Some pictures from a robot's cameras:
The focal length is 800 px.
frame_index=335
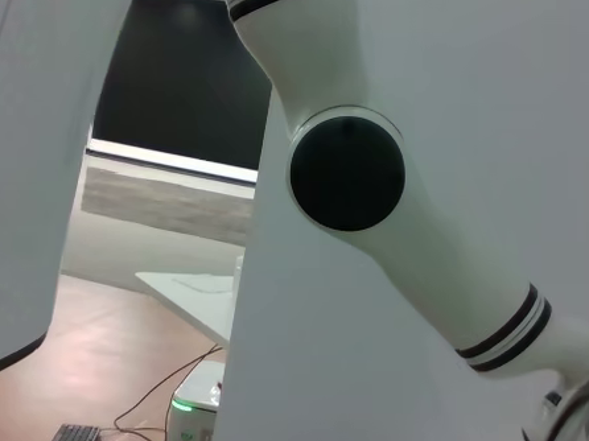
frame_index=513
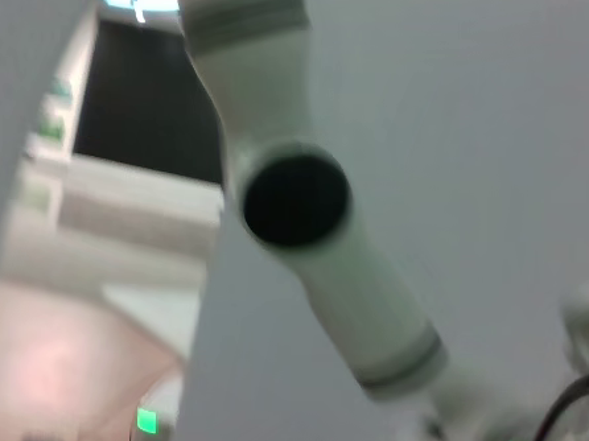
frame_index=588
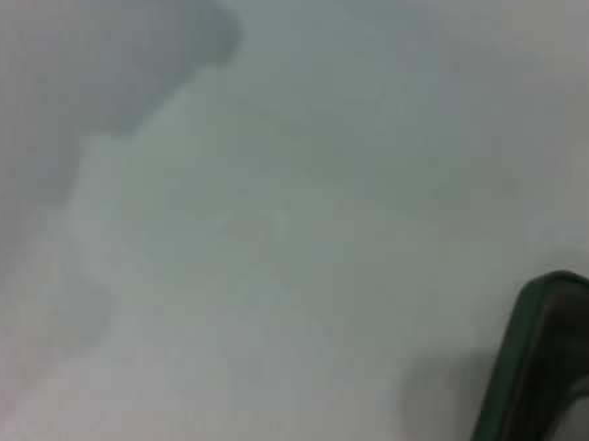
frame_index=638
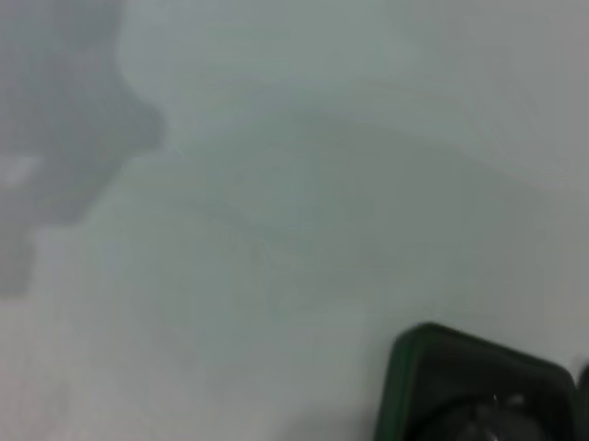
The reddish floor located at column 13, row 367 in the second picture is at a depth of 6 feet.
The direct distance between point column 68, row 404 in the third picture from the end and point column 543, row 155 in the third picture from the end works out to 5 feet.
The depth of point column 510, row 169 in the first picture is 2 feet.
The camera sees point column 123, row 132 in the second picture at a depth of 8 feet.
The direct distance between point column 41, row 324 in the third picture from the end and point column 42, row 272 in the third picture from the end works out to 1 foot.
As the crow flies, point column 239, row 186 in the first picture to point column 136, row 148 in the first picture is 1 foot.
